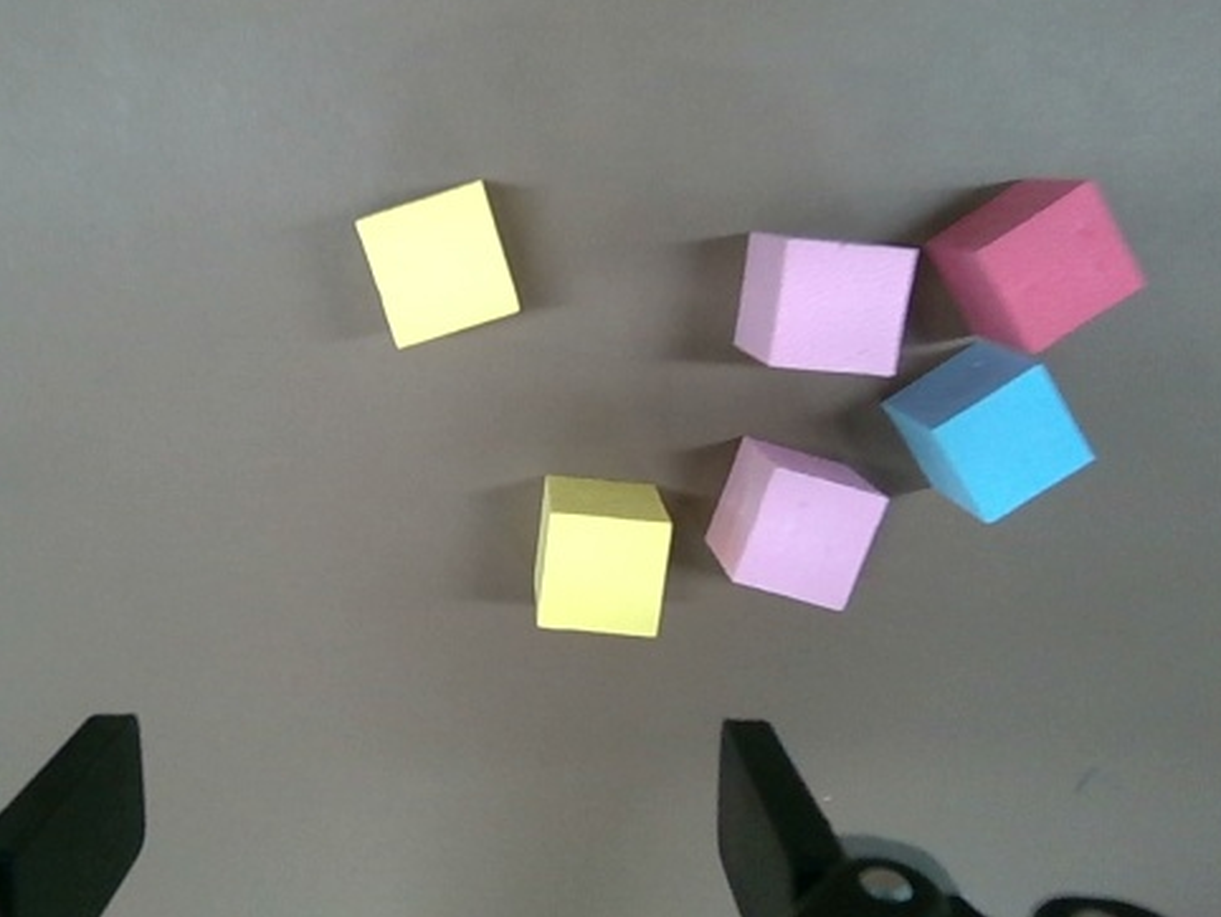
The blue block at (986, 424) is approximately 7.3 centimetres in width.
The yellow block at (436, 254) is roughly 6.0 centimetres across.
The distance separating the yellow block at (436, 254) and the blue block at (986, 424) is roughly 27.6 centimetres.
